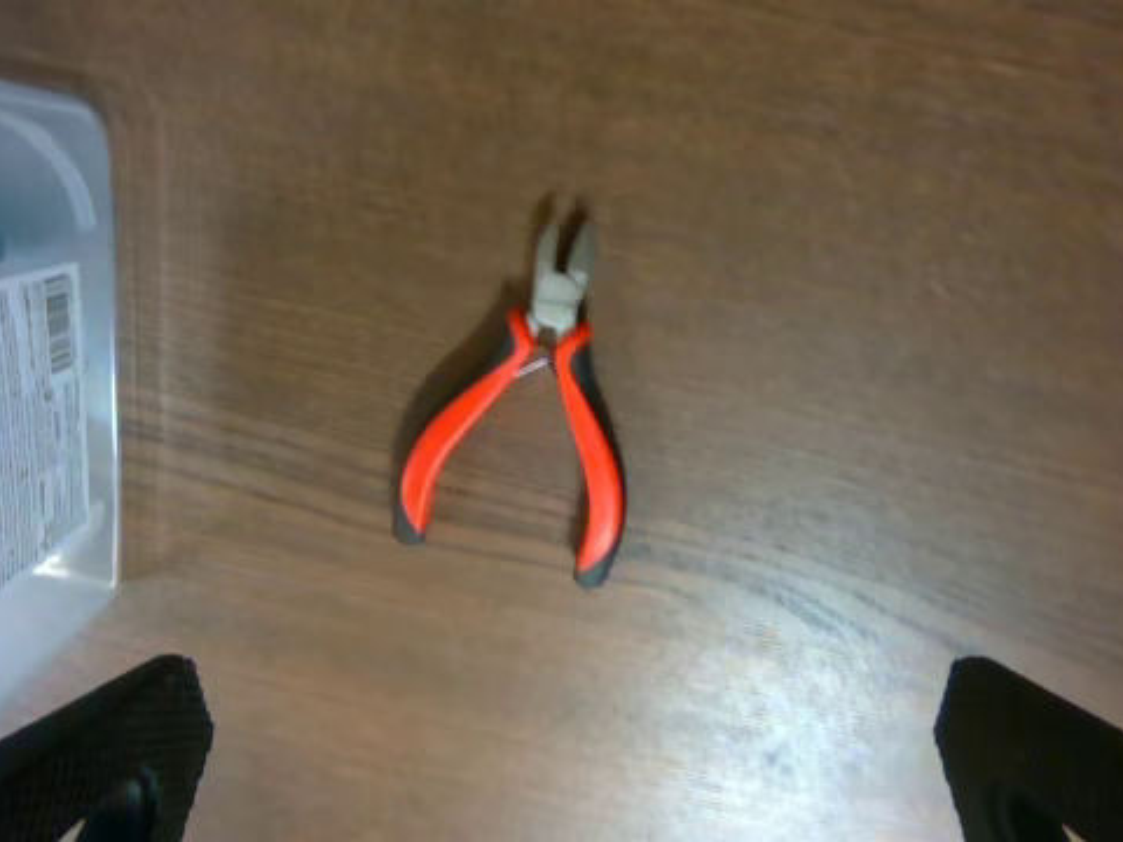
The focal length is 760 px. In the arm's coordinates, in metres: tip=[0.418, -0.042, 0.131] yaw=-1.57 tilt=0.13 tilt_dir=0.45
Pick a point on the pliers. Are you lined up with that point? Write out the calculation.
Pliers: at (546, 330)
Going straight down, the gripper lands at: (597, 400)
Error right in the image ≈ -0.015 m
Error up in the image ≈ 0.020 m
Image right, in the arm's axes = (cos(yaw), sin(yaw)) = (cos(-1.57), sin(-1.57)) = (0.001, -1.000)
Image up, in the arm's axes = (-sin(yaw), cos(yaw)) = (1.000, 0.001)
Move = error right × image right + error up × image up = -0.015 × (0.001, -1.000) + 0.020 × (1.000, 0.001) = (0.020, 0.015) m
New position = tip + move = (0.418, -0.042) + (0.020, 0.015) = (0.438, -0.027) m
Distance to move = √(0.020² + 0.015²) = 0.025 m
Lined up (within 0.02 m)? 0.025 ≥ 0.02, so no
